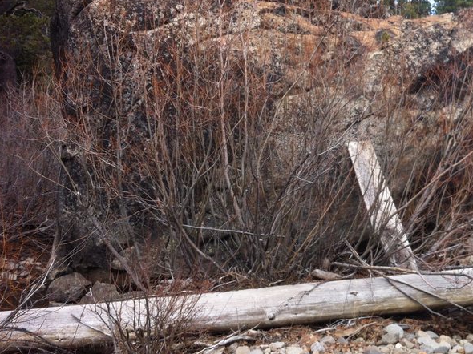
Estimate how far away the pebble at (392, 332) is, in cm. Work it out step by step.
Edges: (382, 334), (404, 334)
Real size ~ 16.4 cm
Size in the image = 404 - 382 = 22 px
Focal length ~ 580 px
Depth = focal length * real size / size in the image = 580 * 16.4 / 22 = 432.4 cm
